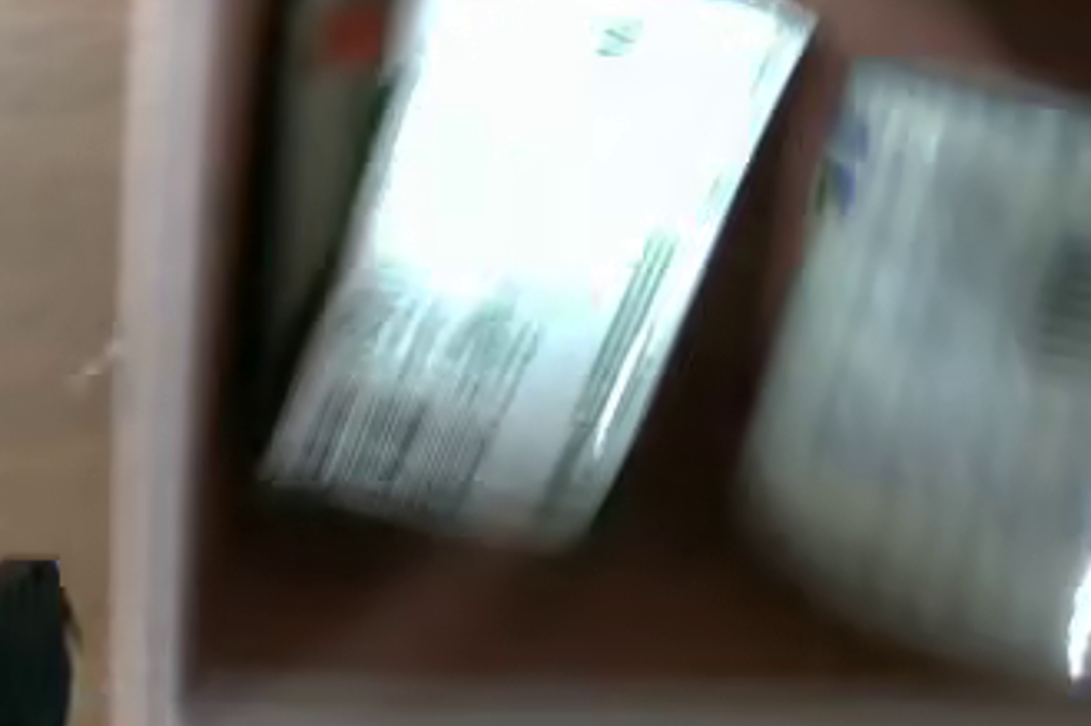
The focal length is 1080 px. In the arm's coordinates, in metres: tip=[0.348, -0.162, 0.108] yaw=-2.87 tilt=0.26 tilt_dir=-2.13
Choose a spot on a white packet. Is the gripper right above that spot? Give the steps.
White packet: at (528, 230)
Going straight down, the gripper lands at: (500, 341)
Offset right in the picture ≈ 0.005 m
Offset up in the picture ≈ 0.016 m
Picture right, in the arm's axes = (cos(yaw), sin(yaw)) = (cos(-2.87), sin(-2.87)) = (-0.963, -0.268)
Picture up, in the arm's axes = (-sin(yaw), cos(yaw)) = (0.268, -0.963)
Move = offset right × picture right + offset up × picture up = 0.005 × (-0.963, -0.268) + 0.016 × (0.268, -0.963) = (-0.001, -0.017) m
New position = tip + move = (0.348, -0.162) + (-0.001, -0.017) = (0.347, -0.179) m
Distance to move = √((-0.001)² + (-0.017)²) = 0.017 m
Lined up (within 0.02 m)? 0.017 < 0.02, so yes
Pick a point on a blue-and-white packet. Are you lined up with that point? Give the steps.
Blue-and-white packet: at (1023, 363)
Going straight down, the gripper lands at: (500, 341)
Offset right in the picture ≈ 0.080 m
Offset up in the picture ≈ -0.007 m
Picture right, in the arm's axes = (cos(yaw), sin(yaw)) = (cos(-2.87), sin(-2.87)) = (-0.963, -0.268)
Picture up, in the arm's axes = (-sin(yaw), cos(yaw)) = (0.268, -0.963)
Move = offset right × picture right + offset up × picture up = 0.080 × (-0.963, -0.268) + (-0.007) × (0.268, -0.963) = (-0.079, -0.015) m
New position = tip + move = (0.348, -0.162) + (-0.079, -0.015) = (0.269, -0.177) m
Distance to move = √((-0.079)² + (-0.015)²) = 0.080 m
Lined up (within 0.02 m)? 0.080 ≥ 0.02, so no
